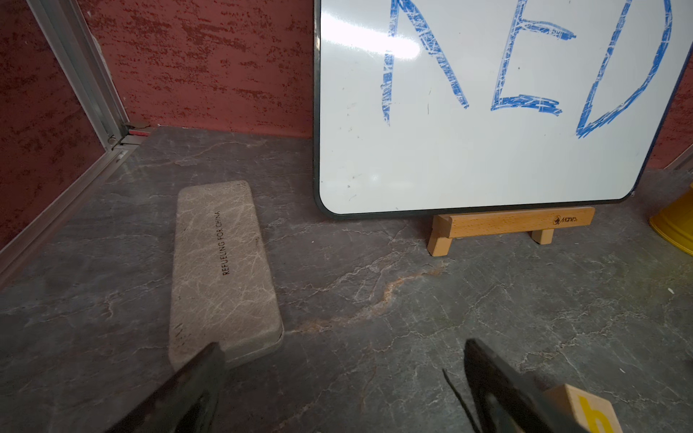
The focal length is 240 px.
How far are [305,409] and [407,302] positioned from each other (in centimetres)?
11.5

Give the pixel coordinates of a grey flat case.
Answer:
(223, 269)

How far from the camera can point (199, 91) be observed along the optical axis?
378 millimetres

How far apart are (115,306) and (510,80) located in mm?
373

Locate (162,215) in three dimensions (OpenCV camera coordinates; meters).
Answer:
(-0.189, 0.001, 0.253)

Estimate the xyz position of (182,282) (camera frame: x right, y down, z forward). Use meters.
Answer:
(-0.113, 0.044, 0.170)

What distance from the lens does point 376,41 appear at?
0.589 ft

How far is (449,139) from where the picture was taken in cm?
22.1

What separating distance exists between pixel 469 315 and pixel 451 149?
14.5 centimetres

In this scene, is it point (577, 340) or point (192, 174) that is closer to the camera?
point (577, 340)

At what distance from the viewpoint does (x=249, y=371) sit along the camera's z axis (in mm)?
169

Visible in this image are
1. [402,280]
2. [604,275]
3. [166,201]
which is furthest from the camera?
[604,275]

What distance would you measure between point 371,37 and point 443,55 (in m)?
0.06

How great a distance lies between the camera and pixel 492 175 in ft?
0.81

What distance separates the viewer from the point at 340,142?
19.5cm

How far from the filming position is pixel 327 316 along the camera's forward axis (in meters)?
0.20

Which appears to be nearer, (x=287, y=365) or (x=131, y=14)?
(x=287, y=365)

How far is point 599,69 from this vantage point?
0.24 m
